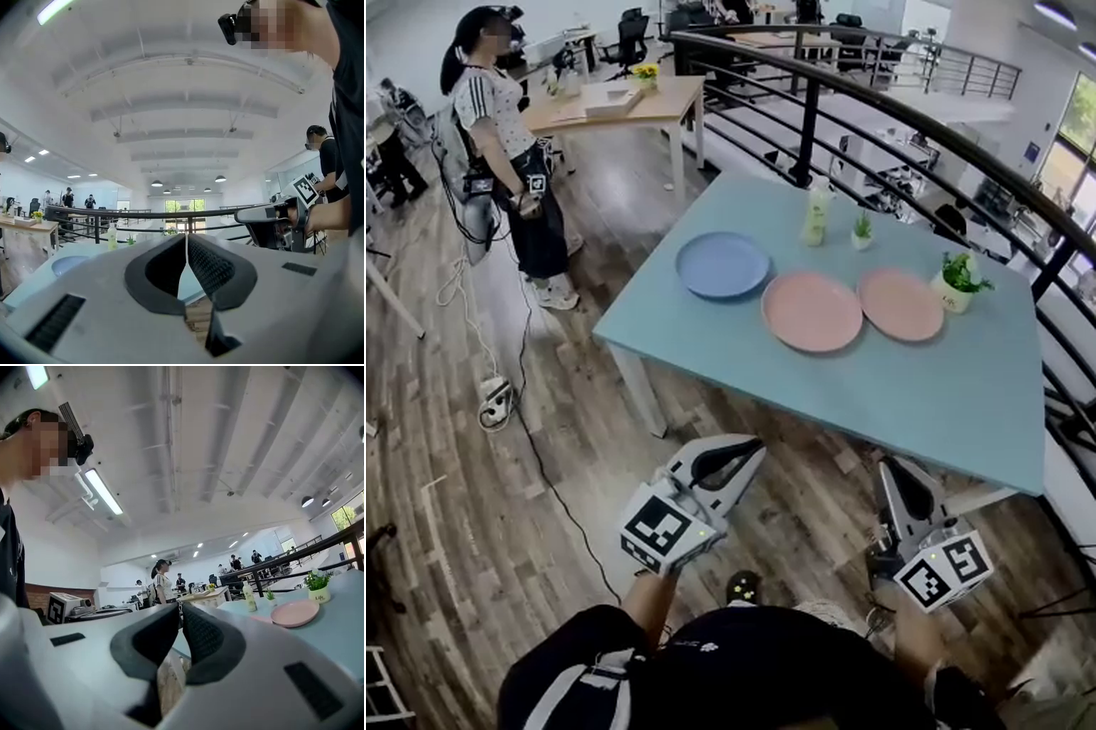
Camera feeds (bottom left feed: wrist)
The spot at (243, 588): less than 0.3 m from camera? (Y/N) N
is the spot at (144, 483) behind the spot at (233, 499) depth-wise
(Y/N) N
From where the camera sits, does the spot at (106, 569) lie nearer than the spot at (95, 500)? (Y/N) N
